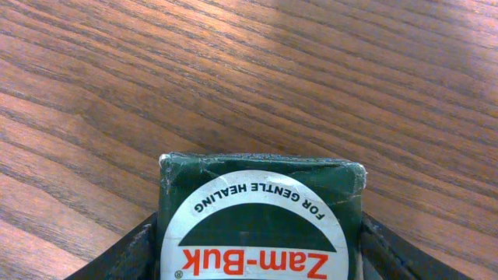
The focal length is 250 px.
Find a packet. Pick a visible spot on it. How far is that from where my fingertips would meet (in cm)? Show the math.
Where the fingertips would meet: at (246, 231), depth ≈ 9.5 cm
Packet: at (260, 214), depth ≈ 7.4 cm
Ahead = object depth − fingertip depth = 7.4 − 9.5 = -2.1 cm
Right of the fingertips ≈ 0.4 cm
Down from the fingertips ≈ -1.3 cm
Straight-line distance = √(ahead² + right² + down²) = √((-2.1)² + 0.4² + (-1.3)²) = 2.5 cm
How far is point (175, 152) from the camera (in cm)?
10.2
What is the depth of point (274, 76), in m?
0.104
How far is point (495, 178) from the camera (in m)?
0.100
